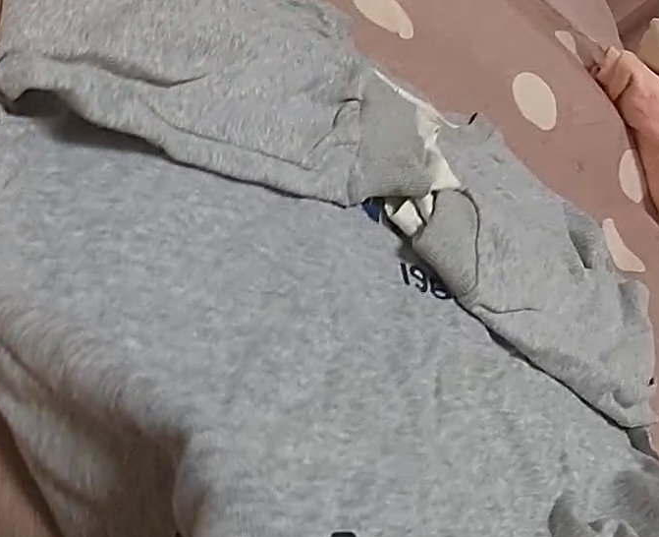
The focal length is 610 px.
Q1. How much farther away does point 512,322 sit than the grey sweatshirt at 272,346?
A1. 10.9 cm.

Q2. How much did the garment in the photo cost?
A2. The photo can't show what the garment cost.

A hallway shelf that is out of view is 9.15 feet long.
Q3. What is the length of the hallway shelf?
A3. 9.15 feet

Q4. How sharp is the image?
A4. Somewhat soft and blurry

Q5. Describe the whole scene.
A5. A heather grey sweatshirt lies with its sleeves folded across it, the ribbed cuffs nearly meeting near some dark printed digits. Beneath it is dusty pink fabric with cream spots. Part of a hand is visible at the upper right edge.

